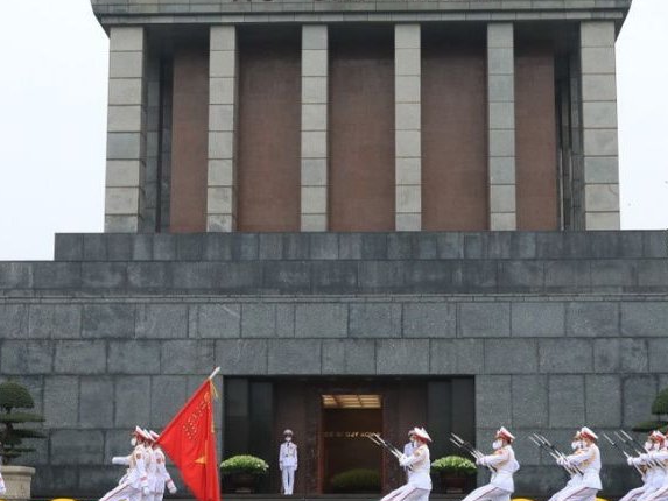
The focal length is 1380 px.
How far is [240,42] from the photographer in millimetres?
44569

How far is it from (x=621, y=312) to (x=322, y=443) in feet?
27.3

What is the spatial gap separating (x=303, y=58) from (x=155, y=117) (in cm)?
585

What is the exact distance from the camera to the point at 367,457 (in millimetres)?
40346

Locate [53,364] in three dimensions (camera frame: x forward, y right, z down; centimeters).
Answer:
(3362, -685, 277)

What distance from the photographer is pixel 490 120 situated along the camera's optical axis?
42041mm

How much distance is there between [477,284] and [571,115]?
10.8 meters

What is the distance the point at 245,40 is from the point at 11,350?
49.4 ft

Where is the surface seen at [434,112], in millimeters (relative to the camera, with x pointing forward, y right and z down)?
(44172, 3214, -4430)

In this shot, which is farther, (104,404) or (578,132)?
(578,132)

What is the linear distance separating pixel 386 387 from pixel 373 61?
1377cm

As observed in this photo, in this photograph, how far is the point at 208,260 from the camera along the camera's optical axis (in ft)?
125

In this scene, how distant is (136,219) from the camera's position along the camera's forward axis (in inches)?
1647

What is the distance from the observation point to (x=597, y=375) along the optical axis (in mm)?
33010

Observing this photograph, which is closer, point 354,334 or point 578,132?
point 354,334

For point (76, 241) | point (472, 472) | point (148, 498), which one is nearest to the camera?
point (148, 498)

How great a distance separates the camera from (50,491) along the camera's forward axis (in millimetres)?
32656

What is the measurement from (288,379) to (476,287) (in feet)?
19.3

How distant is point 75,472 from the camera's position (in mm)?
32903

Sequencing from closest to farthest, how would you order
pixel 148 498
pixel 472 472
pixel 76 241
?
pixel 148 498 < pixel 472 472 < pixel 76 241

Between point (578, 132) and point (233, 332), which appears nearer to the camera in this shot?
point (233, 332)

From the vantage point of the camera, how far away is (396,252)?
126 ft

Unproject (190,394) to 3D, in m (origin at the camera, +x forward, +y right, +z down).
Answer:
(33.20, -3.45, 3.47)
